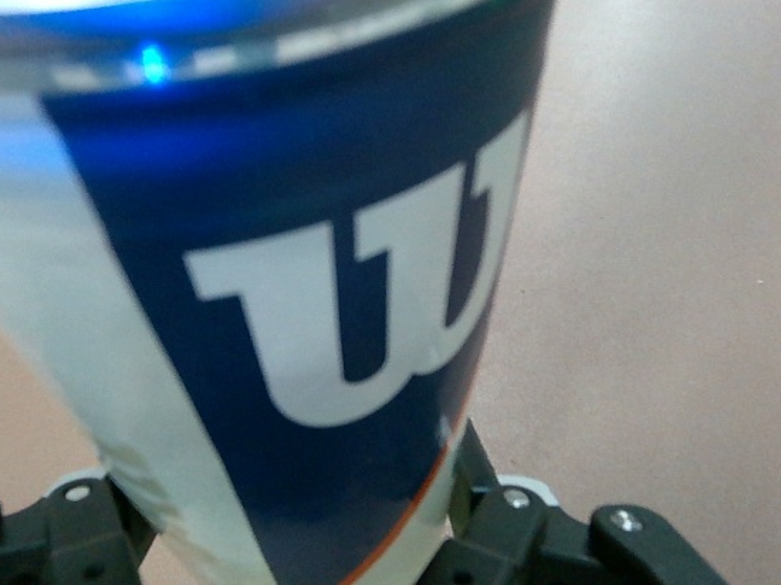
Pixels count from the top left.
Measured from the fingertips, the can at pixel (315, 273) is 12.3 cm away.
